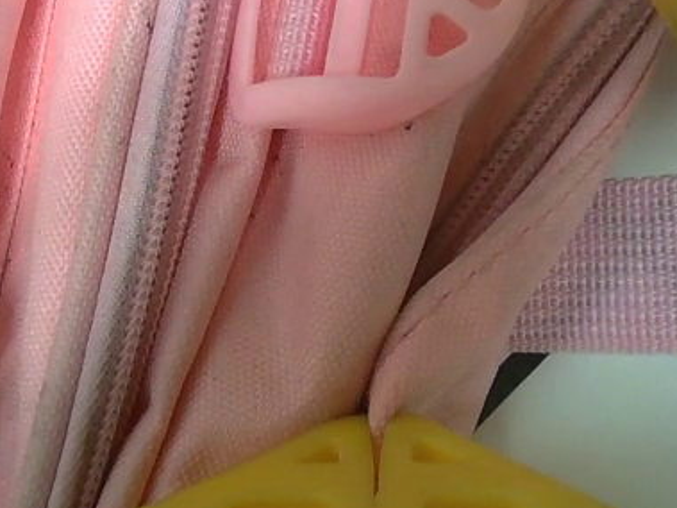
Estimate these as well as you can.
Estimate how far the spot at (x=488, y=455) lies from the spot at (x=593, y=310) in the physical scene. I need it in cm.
3.0 centimeters.
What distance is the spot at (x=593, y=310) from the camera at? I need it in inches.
3.9 inches.
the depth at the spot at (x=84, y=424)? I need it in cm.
8.7 centimeters.
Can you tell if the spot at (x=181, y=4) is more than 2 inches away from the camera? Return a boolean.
True
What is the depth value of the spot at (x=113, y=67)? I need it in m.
0.089 meters.
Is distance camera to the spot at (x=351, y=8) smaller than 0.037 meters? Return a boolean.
False
